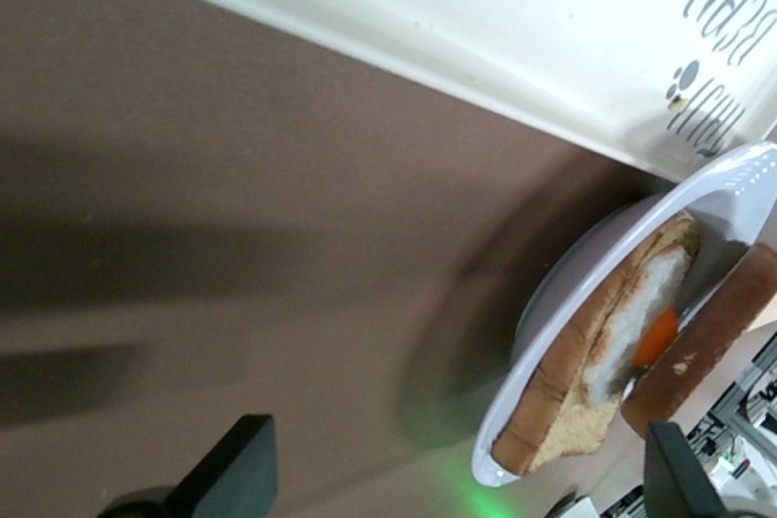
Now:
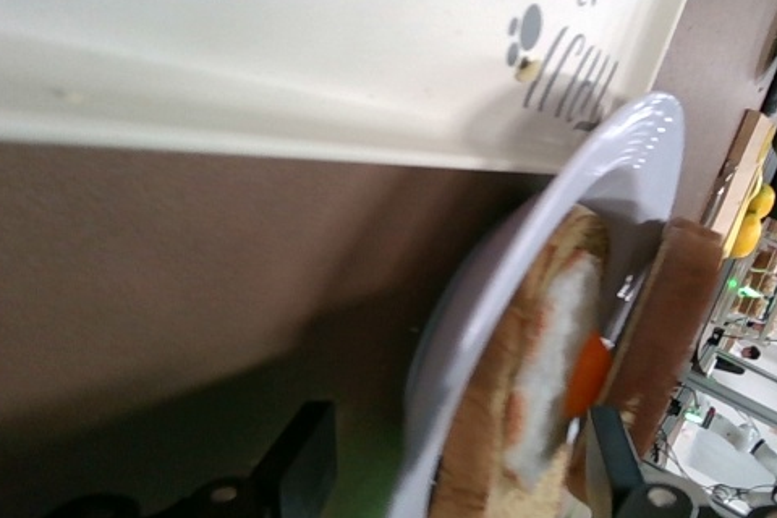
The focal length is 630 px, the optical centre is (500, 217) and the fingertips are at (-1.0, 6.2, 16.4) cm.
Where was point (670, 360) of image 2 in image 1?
[725, 335]
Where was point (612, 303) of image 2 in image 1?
[690, 295]
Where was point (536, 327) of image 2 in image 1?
[633, 287]
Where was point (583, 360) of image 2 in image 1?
[658, 323]
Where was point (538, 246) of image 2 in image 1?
[650, 230]
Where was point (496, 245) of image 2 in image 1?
[621, 220]
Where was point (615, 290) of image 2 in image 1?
[695, 285]
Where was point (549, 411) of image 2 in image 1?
[624, 351]
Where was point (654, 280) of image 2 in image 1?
[728, 278]
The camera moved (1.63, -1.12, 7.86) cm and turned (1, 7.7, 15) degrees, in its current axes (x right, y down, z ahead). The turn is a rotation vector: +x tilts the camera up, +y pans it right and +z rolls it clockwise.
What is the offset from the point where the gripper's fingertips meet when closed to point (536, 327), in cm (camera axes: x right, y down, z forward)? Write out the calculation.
In image 1: (633, 287)
Lens distortion: small
Without the rotation = (633, 287) rotated by (-1, -7.7, -15) degrees = (562, 271)
Parallax in y = 271 - 327 = -56 px
Pixels from centre = 271 - 217 = 54 px
Depth = (focal length · move down - pixels from centre · move ahead) / parallax = (630 · (-1.12) - 54 · 7.86) / (-56) = (-705.6 - 424.44) / (-56) = -1130.04 / (-56) = 20.2 cm
Right of the camera = (x - centre x) · depth / focal length = (536 - 500) · 20.2 / 630 = 1.2 cm
Down from the camera = (y - centre y) · depth / focal length = (327 - 217) · 20.2 / 630 = 3.5 cm
From the fingertips = (right, down, depth) - fingertips = (1.2, 3.5, 20.2) - (-1.0, 6.2, 16.4) = (2.2, -2.7, 3.8) cm
Would closing now pinch that exact spot? no
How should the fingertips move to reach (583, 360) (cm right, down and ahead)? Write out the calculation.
In image 1: (658, 323)
Lens distortion: small
Without the rotation = (658, 323) rotated by (-1, -7.7, -15) degrees = (594, 299)
Parallax in y = 299 - 360 = -61 px
Pixels from centre = 299 - 217 = 82 px
Depth = (focal length · move down - pixels from centre · move ahead) / parallax = (630 · (-1.12) - 82 · 7.86) / (-61) = (-705.6 - 644.52) / (-61) = -1350.12 / (-61) = 22.1 cm
Right of the camera = (x - centre x) · depth / focal length = (583 - 500) · 22.1 / 630 = 2.9 cm
Down from the camera = (y - centre y) · depth / focal length = (360 - 217) · 22.1 / 630 = 5.0 cm
From the fingertips = (right, down, depth) - fingertips = (2.9, 5.0, 22.1) - (-1.0, 6.2, 16.4) = (3.9, -1.2, 5.7) cm
Would closing now pinch that exact spot? no
